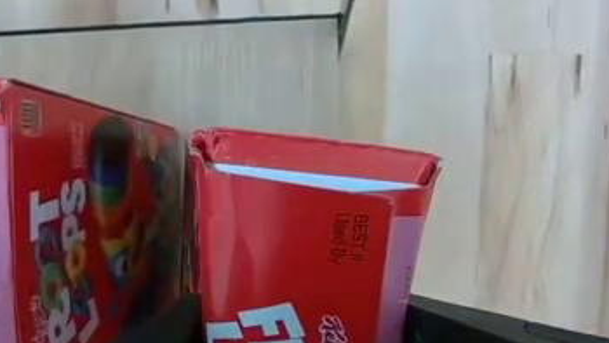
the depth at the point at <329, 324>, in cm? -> 8.5 cm
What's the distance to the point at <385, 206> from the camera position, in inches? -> 3.4 in
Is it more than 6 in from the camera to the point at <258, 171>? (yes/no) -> no
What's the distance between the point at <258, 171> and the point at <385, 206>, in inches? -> 0.8 in
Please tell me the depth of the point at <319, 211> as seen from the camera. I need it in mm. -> 85 mm
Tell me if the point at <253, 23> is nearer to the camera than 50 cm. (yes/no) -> yes
